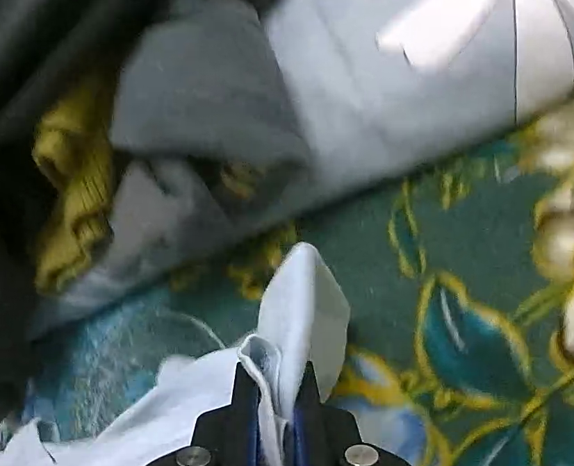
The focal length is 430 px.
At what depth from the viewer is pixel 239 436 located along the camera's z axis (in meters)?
0.087

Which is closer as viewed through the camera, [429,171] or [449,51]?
[449,51]

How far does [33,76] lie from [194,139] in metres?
0.090

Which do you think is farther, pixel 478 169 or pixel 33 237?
pixel 33 237

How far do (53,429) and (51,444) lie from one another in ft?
0.045

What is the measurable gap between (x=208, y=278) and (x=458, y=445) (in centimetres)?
15.3

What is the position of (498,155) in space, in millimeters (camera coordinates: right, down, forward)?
(95, -36, 174)

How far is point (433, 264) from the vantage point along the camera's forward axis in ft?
0.562

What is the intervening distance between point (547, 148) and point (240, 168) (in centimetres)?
13.6

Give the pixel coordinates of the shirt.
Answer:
(305,302)

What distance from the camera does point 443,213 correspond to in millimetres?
177

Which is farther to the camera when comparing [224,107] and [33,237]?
[33,237]

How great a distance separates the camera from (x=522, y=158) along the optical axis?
0.167 m

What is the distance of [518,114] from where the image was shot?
165mm

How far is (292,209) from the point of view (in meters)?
0.207

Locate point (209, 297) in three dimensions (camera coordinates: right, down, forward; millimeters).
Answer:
(-41, 34, 225)

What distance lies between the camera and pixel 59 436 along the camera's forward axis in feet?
0.804

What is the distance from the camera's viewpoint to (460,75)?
0.161 metres
